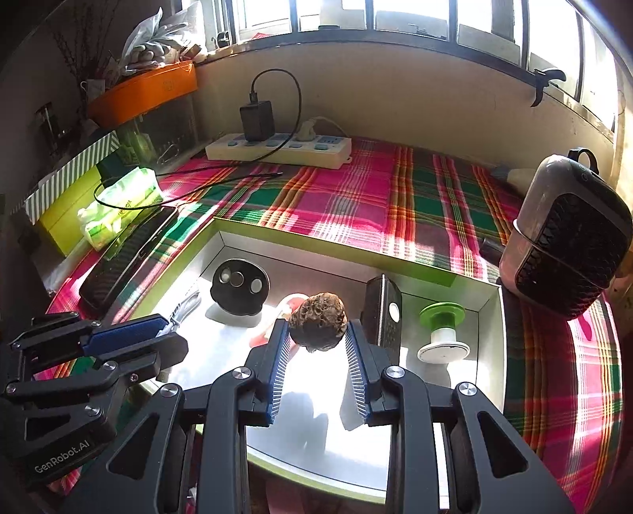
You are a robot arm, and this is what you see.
Prompt: checking depth order, point (211, 405) or point (292, 215) nearer the camera?
Response: Point (211, 405)

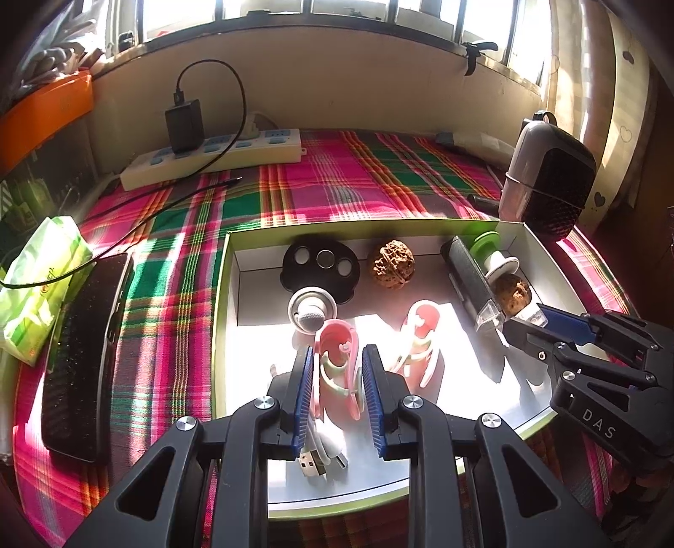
Prompt: checking depth order, point (457, 435) or point (212, 89) nearer the camera?
Response: Point (457, 435)

